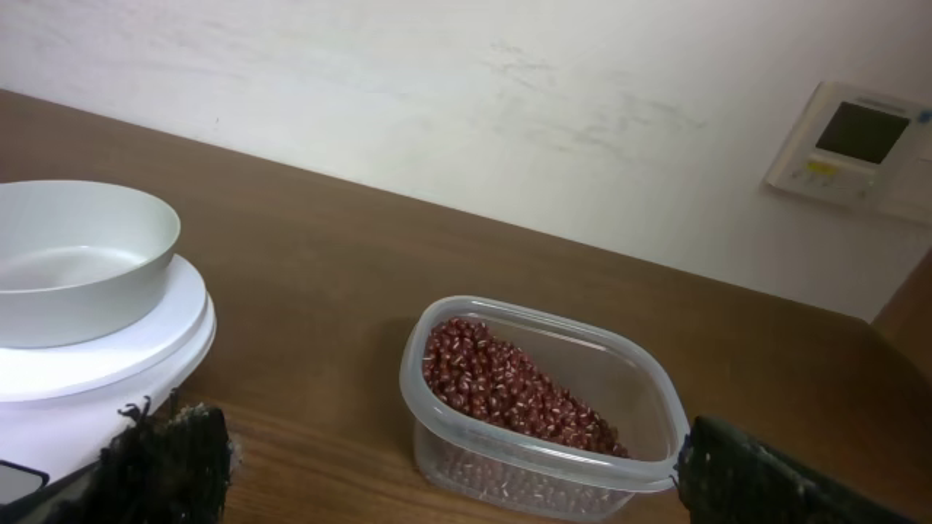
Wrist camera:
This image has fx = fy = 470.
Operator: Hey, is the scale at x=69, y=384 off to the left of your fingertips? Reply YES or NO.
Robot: YES
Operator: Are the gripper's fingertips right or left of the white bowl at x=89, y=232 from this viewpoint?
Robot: right
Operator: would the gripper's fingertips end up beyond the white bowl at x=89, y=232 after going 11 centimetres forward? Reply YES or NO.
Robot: NO
